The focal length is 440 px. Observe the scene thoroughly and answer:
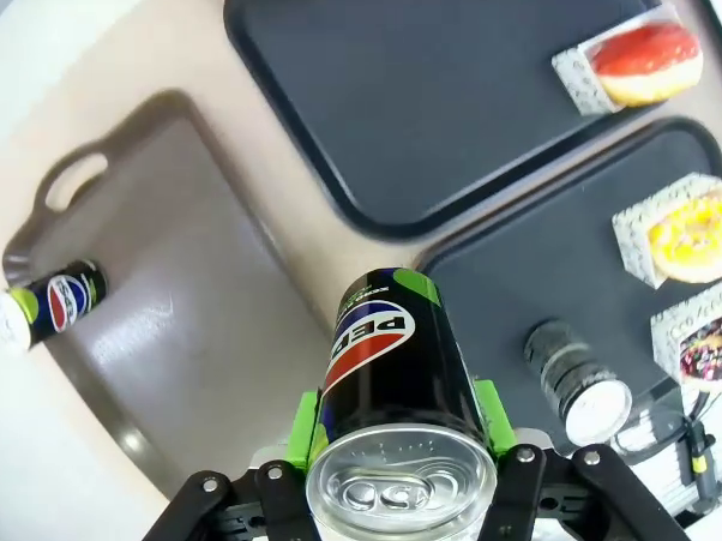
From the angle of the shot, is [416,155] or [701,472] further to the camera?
[701,472]

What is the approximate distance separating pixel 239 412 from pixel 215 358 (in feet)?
0.201

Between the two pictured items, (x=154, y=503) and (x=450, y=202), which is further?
(x=154, y=503)

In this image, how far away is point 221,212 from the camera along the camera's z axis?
34.3 cm

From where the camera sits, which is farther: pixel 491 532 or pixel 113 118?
pixel 113 118

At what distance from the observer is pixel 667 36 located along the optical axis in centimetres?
21.0

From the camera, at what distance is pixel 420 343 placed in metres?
0.131

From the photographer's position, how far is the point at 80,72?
0.310 meters

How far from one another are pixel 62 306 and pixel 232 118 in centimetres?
20.5

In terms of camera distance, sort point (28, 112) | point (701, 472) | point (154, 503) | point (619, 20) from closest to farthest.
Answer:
point (619, 20)
point (28, 112)
point (154, 503)
point (701, 472)

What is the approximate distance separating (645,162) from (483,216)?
0.158 metres

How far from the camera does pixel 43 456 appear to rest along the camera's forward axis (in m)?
0.454

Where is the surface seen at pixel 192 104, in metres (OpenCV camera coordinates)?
(-0.133, -0.132, 0.311)

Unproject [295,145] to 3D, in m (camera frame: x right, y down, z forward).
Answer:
(-0.050, -0.095, 0.321)

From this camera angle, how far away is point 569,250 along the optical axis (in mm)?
339

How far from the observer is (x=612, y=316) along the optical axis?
35.5cm

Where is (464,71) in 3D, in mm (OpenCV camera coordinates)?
(79, -152, 302)

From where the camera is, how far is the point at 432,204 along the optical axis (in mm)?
334

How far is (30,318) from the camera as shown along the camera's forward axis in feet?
0.840

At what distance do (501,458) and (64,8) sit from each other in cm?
47.8

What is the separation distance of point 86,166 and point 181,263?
0.428 feet

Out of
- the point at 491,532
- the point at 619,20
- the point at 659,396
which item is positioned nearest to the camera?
the point at 491,532

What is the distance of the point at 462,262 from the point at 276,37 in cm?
23.2
